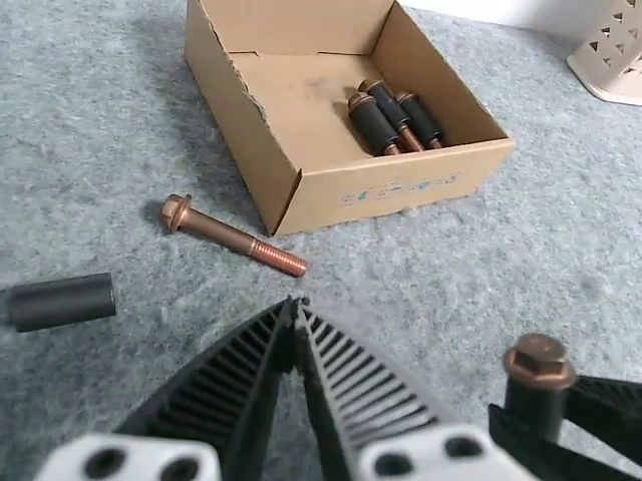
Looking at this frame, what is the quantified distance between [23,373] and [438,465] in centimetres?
16.0

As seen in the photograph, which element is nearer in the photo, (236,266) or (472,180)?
(236,266)

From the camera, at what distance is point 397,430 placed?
0.08 meters

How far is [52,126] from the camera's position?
231 mm

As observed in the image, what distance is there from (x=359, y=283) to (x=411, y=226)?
0.193ft

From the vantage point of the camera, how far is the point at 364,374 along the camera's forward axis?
9.4 cm

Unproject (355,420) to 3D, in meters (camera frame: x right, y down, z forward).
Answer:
(0.006, 0.033, 0.083)

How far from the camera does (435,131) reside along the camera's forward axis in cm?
31.0

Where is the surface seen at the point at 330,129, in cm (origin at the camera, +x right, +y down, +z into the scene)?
(0.7, -7.3, 29.8)

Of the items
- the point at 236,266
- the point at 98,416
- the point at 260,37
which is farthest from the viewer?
the point at 260,37

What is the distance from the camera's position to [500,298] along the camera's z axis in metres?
0.26

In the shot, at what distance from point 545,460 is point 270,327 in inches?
3.38

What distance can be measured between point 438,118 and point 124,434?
29.1 centimetres

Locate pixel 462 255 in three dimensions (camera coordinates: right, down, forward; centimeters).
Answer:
(8.6, 0.9, 27.5)

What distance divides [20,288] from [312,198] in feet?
0.41

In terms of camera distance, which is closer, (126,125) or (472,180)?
(126,125)

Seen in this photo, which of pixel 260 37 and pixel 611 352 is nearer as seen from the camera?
pixel 611 352

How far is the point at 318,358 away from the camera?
0.333ft

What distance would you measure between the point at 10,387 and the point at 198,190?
11.9 centimetres

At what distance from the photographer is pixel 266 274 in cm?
22.3

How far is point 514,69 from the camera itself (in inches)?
17.42

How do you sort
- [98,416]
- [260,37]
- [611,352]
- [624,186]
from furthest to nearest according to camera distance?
[624,186] → [260,37] → [611,352] → [98,416]

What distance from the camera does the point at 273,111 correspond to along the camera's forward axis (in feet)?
0.95
